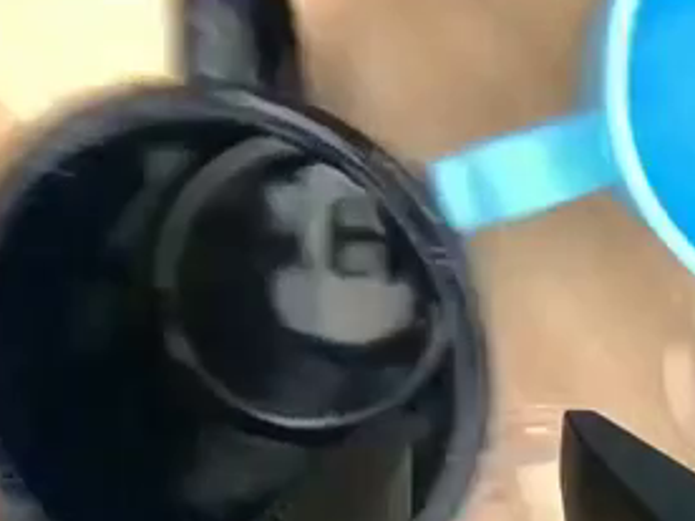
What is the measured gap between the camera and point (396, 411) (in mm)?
220

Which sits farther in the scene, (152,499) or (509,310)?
(509,310)

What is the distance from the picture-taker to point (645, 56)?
20.3cm

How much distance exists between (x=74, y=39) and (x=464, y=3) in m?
0.107

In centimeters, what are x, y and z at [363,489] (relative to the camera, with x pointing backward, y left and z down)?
(-7.9, -0.2, 2.2)

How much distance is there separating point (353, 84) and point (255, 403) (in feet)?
0.303

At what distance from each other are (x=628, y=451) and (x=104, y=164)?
0.369 ft

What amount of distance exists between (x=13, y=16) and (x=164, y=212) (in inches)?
2.79

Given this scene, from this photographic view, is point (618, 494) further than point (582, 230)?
No

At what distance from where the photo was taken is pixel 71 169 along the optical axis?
15.2cm

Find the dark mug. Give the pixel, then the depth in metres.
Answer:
(225, 323), 0.235 metres

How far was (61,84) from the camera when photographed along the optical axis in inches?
9.31

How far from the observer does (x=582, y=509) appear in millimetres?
92

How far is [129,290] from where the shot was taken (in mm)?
211

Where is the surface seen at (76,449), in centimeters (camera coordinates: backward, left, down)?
(-17.6, 5.7, 4.0)

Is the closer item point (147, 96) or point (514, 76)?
point (147, 96)

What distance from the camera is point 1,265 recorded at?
0.155 meters

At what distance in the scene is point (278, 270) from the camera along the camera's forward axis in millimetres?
232
